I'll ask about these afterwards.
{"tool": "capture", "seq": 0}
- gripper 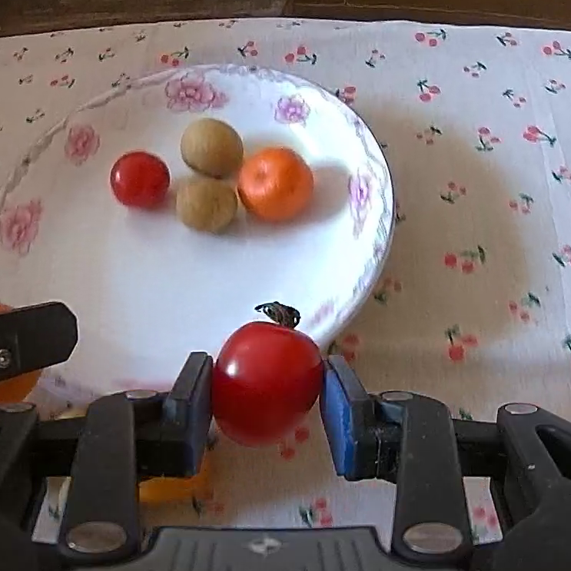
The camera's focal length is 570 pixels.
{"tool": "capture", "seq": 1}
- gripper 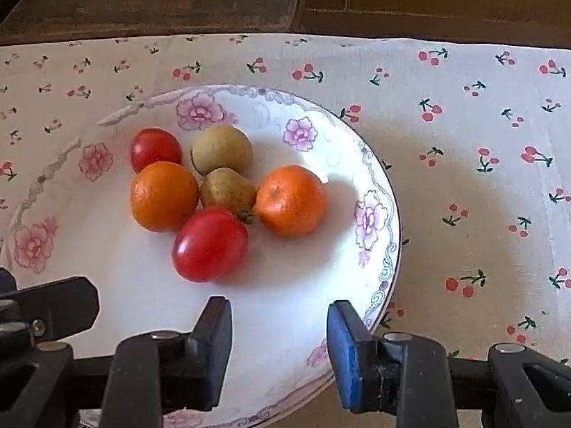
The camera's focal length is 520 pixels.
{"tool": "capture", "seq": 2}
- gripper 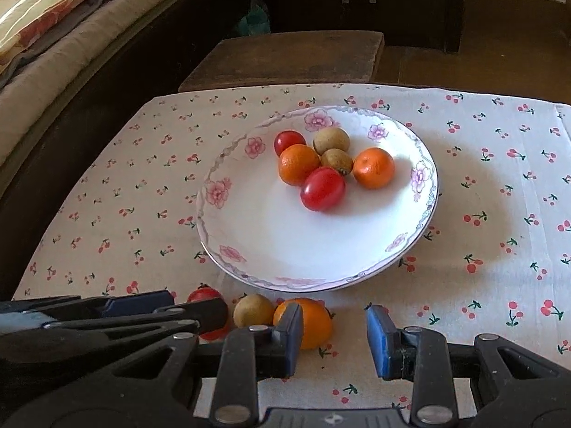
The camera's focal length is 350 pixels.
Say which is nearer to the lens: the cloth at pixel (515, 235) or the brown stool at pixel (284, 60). cloth
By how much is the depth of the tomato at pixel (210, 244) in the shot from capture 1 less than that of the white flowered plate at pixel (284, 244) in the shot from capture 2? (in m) 0.035
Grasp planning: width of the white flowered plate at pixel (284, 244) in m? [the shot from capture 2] 0.182
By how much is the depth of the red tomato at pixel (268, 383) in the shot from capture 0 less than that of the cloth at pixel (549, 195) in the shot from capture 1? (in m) 0.114
